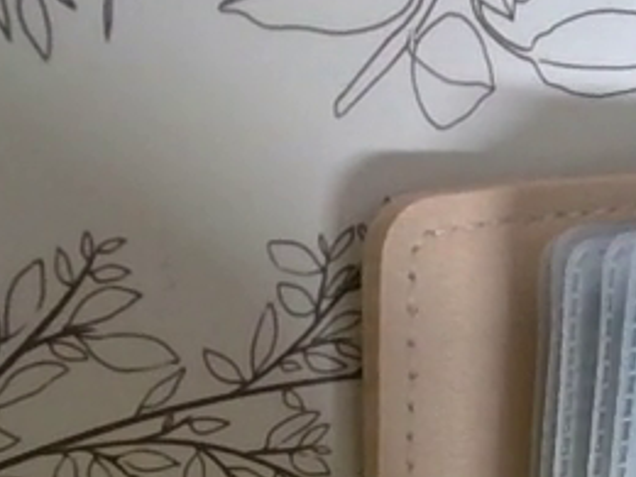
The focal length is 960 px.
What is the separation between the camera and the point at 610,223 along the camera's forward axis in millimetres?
90

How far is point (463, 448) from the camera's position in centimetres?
8.8

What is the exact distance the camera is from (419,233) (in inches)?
3.30

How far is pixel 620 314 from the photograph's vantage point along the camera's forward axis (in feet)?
0.277

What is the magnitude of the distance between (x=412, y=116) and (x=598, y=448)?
0.116 ft

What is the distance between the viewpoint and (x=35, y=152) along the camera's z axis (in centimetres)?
7.1

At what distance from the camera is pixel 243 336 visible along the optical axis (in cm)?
8.0

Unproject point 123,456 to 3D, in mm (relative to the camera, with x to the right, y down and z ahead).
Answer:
(-16, 18, 77)

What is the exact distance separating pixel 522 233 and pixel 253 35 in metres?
0.030

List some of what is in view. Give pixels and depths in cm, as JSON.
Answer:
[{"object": "holder", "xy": [443, 419], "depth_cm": 8.7}]

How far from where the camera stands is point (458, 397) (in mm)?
87

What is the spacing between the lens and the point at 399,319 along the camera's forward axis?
8.4 cm

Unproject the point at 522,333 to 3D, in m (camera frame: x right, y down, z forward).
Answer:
(0.019, 0.009, 0.089)

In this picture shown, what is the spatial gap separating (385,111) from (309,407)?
27mm

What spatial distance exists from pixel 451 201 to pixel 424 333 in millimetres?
12
